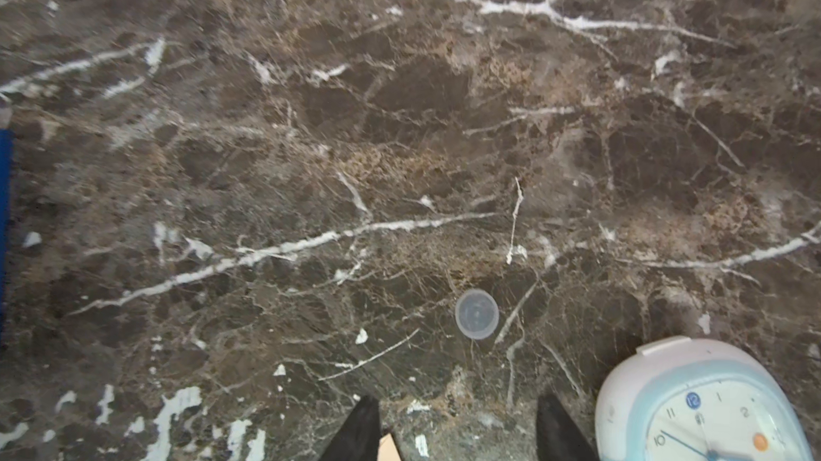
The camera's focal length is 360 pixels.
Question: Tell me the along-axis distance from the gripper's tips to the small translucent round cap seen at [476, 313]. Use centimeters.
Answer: Around 10.6 centimetres.

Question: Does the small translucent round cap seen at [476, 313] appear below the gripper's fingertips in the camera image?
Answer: No.

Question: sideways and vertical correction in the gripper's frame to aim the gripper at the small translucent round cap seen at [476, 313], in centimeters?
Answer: Right: 1.5 centimetres / down: 8.4 centimetres.

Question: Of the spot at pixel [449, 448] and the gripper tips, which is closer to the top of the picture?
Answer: The gripper tips.

